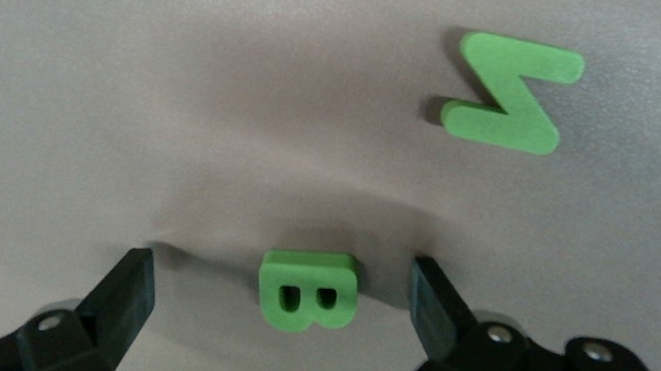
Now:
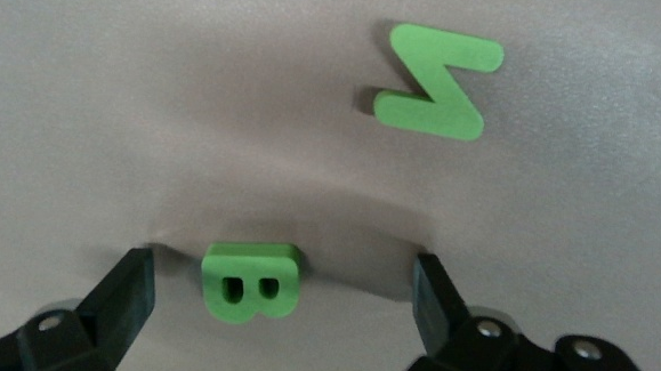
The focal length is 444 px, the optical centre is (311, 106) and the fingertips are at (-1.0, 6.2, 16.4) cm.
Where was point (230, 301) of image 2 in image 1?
[286, 310]
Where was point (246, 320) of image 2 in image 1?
[301, 329]
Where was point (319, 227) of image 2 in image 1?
[378, 238]
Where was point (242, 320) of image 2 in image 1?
[298, 329]
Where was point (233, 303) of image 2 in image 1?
[289, 311]
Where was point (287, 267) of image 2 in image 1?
[346, 277]
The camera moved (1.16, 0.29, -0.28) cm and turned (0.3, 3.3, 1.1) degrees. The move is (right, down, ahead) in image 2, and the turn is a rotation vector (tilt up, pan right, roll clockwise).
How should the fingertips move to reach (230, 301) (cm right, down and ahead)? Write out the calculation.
In image 1: (286, 310)
Lens distortion: small
With the camera's turn undone = (286, 310) rotated by (-0.3, -3.3, -1.1) degrees = (264, 314)
Parallax in x = 264 - 230 = 34 px
Pixels from centre = 264 - 311 = -47 px
Depth = (focal length * move right - pixels from centre * move ahead) / parallax = (444 * 1.16 - (-47) * (-0.28)) / 34 = (515.04 - 13.16) / 34 = 501.88 / 34 = 14.8 cm
Right of the camera = (x - centre x) * depth / focal length = (230 - 311) * 14.8 / 444 = -2.7 cm
Down from the camera = (y - centre y) * depth / focal length = (301 - 106) * 14.8 / 444 = 6.5 cm
From the fingertips = (right, down, depth) - fingertips = (-2.7, 6.5, 14.8) - (-1.0, 6.2, 16.4) = (-1.7, 0.3, -1.6) cm
Would closing now pinch that exact spot? yes
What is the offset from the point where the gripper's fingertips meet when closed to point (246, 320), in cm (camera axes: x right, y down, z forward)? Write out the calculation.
In image 1: (301, 329)
Lens distortion: small
With the camera's turn undone = (301, 329) rotated by (-0.3, -3.3, -1.1) degrees = (280, 333)
Parallax in x = 280 - 246 = 34 px
Pixels from centre = 280 - 311 = -31 px
Depth = (focal length * move right - pixels from centre * move ahead) / parallax = (444 * 1.16 - (-31) * (-0.28)) / 34 = (515.04 - 8.68) / 34 = 506.36 / 34 = 14.9 cm
Right of the camera = (x - centre x) * depth / focal length = (246 - 311) * 14.9 / 444 = -2.2 cm
Down from the camera = (y - centre y) * depth / focal length = (320 - 106) * 14.9 / 444 = 7.2 cm
From the fingertips = (right, down, depth) - fingertips = (-2.2, 7.2, 14.9) - (-1.0, 6.2, 16.4) = (-1.2, 1.0, -1.5) cm
Would closing now pinch that exact spot? yes
